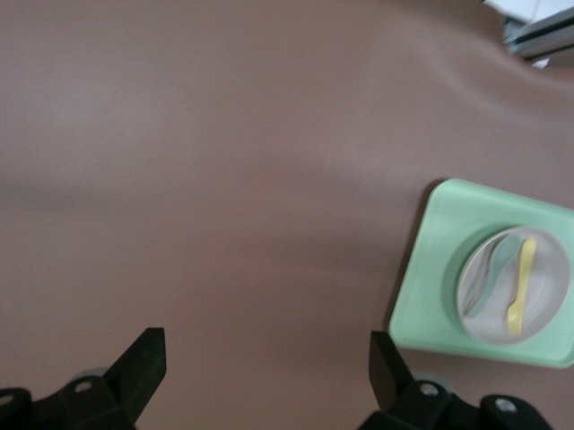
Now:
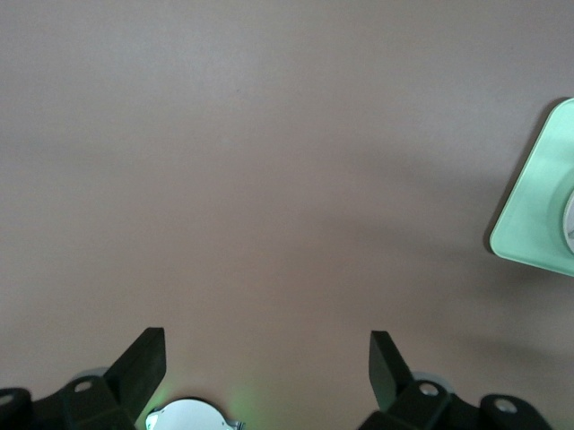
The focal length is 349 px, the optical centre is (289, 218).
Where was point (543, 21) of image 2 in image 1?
[412, 105]
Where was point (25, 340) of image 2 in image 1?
out of view
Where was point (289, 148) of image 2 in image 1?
[149, 244]
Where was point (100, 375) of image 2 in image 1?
on the gripper
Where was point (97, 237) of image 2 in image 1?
out of view
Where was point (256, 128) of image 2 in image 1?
[106, 223]
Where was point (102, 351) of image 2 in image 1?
out of view
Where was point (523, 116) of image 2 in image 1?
[406, 197]
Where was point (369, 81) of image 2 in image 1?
[238, 166]
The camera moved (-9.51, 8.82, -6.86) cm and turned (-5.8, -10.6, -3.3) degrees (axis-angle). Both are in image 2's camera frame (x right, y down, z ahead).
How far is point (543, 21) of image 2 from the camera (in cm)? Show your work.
In image 1: (412, 105)
Lens distortion: small
Without the rotation = (412, 105) rotated by (5.8, 10.6, 3.3) degrees = (506, 62)
Shift in y = 62 - 21 = 41 px
Pixels from centre = 62 - 218 = -156 px
Depth = (focal length * move down - pixels from centre * move ahead) / shift = (349 * 8.82 - (-156) * (-6.86)) / 41 = (3078.18 - 1070.16) / 41 = 2008.02 / 41 = 49.0 cm
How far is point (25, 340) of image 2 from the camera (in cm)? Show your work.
In image 1: out of view, so can't triangulate
Depth by eye ≈ 66.2 cm
